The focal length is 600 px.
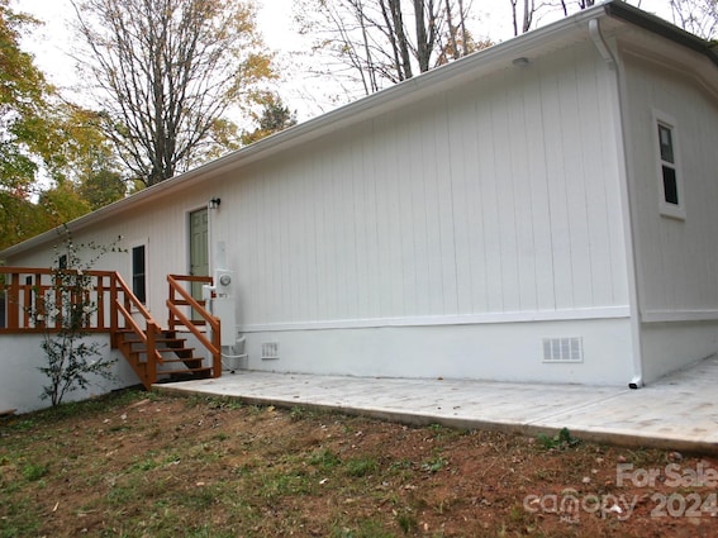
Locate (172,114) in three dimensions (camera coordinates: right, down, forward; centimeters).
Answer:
(-555, -461, 1779)

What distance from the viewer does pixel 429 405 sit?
4548 millimetres

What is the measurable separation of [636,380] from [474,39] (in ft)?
38.7

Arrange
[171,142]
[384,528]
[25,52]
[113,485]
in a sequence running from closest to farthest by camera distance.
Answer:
[384,528]
[113,485]
[25,52]
[171,142]

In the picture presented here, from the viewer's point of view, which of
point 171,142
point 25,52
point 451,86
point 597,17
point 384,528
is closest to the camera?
point 384,528

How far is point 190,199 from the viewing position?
10195 millimetres

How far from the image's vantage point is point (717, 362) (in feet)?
18.8

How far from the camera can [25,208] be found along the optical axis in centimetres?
1110

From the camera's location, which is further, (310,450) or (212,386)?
(212,386)

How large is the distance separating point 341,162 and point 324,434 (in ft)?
13.4

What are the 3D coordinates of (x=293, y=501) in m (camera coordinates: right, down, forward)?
(-0.36, 1.26, 3.25)

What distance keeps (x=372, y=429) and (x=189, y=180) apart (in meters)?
6.57

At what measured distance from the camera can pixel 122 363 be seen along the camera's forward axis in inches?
315

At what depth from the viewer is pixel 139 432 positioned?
17.5 feet

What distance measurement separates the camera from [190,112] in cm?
1808

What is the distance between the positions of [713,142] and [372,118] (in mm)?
4033

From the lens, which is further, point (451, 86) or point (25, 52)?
point (25, 52)

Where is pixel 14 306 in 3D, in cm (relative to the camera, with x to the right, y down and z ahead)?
(-436, 48, 750)

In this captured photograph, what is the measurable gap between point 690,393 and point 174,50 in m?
16.7

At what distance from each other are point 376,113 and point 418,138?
64 cm

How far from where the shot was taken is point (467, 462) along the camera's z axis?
11.0 feet

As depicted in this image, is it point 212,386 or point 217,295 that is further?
point 217,295

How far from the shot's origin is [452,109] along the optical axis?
6312 millimetres
